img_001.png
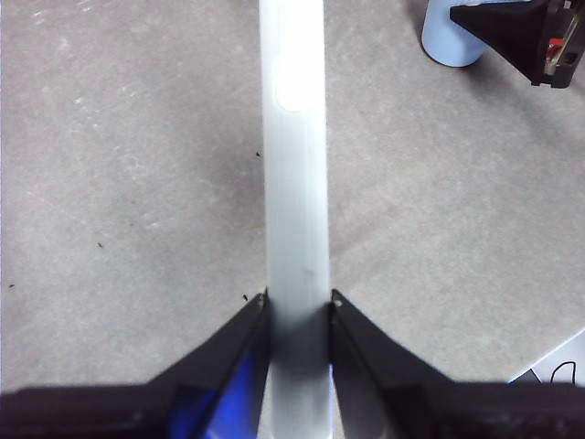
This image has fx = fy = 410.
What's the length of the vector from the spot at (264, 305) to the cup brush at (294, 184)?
approximately 36 mm
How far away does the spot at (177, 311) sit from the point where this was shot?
approximately 321 mm
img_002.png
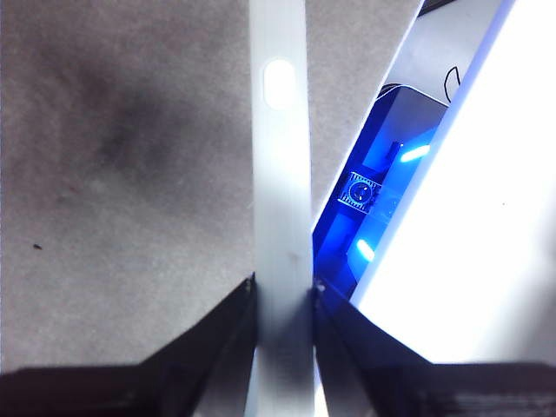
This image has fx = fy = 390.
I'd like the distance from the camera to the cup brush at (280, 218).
approximately 116 mm
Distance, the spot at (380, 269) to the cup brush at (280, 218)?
approximately 162 mm
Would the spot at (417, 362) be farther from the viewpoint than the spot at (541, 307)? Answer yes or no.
no
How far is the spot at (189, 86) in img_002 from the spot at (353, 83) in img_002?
approximately 103 mm
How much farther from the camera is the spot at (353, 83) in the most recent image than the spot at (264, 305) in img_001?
134 mm
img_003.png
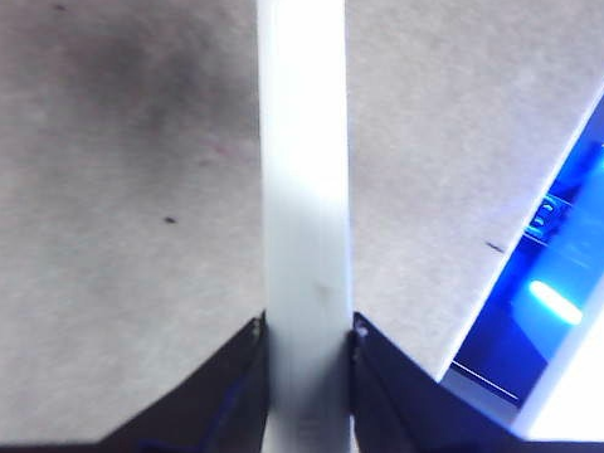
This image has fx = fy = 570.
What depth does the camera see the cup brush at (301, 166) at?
approximately 114 mm
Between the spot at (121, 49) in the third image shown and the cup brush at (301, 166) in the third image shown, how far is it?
approximately 210 mm
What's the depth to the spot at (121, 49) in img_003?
approximately 287 mm
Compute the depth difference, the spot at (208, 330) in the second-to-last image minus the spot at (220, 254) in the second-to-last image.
approximately -164 mm
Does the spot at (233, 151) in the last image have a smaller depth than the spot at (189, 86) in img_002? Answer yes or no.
no
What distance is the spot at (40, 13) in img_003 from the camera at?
approximately 291 mm
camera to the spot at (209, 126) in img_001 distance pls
approximately 365 mm
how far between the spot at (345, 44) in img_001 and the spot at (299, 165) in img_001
approximately 314 mm
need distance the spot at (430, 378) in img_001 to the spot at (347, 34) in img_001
approximately 374 mm
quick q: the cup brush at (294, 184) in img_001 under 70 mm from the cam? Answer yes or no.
no
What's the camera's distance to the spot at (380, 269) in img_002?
approximately 260 mm
